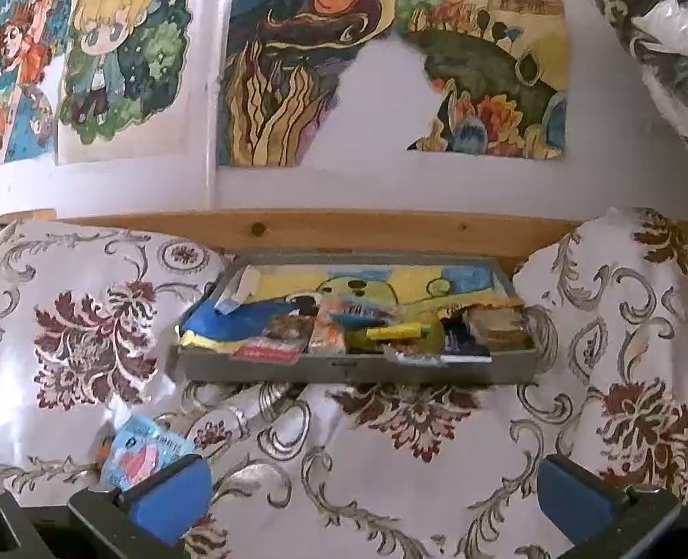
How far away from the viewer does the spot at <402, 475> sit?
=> It's roughly 38.4 cm from the lens.
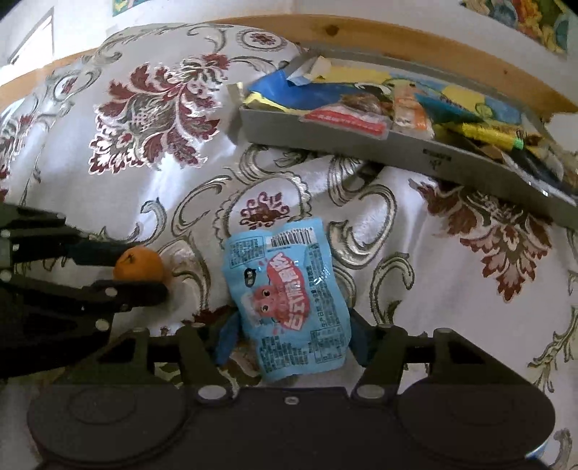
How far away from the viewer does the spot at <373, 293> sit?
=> It's roughly 16.2 cm from the lens.
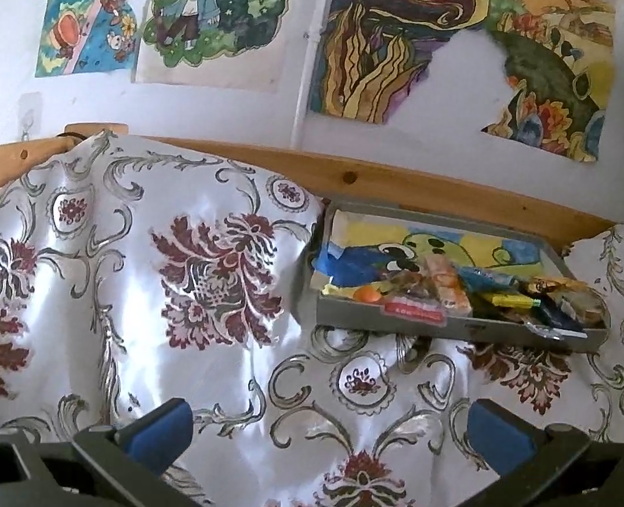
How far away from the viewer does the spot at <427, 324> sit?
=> It's roughly 42.7 cm from the lens.
